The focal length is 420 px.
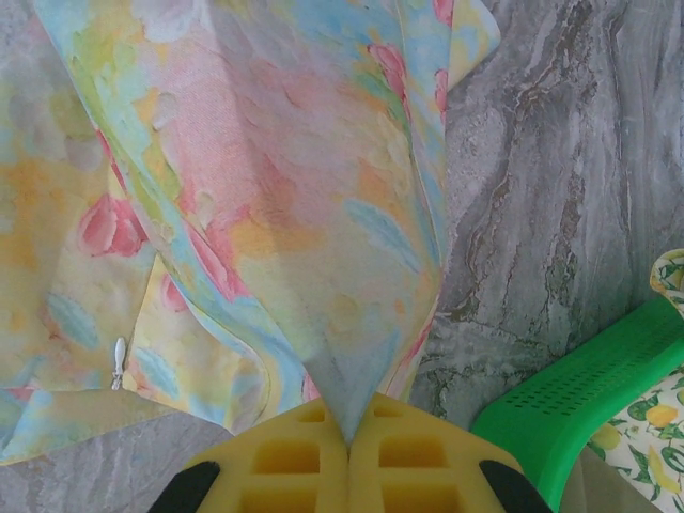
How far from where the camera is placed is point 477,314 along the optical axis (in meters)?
0.33

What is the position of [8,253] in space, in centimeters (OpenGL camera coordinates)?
(-14.1, 0.1, -17.3)

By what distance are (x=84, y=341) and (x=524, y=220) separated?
12.55 inches

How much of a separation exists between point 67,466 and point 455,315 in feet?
0.83

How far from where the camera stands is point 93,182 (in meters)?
0.20

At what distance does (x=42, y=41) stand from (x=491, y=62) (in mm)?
284

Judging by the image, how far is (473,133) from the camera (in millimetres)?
311

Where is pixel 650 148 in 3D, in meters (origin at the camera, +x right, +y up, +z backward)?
(0.323, 0.115, -0.435)

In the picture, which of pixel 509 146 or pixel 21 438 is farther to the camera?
pixel 509 146

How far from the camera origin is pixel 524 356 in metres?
0.36

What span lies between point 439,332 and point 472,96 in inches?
6.97

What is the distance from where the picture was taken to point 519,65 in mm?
331

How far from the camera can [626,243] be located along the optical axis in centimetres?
42.5

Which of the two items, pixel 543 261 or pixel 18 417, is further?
pixel 543 261

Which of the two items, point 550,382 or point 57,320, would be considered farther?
point 550,382

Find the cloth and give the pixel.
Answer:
(300, 214)

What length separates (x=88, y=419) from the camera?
20.0 centimetres

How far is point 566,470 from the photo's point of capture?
23.4 cm
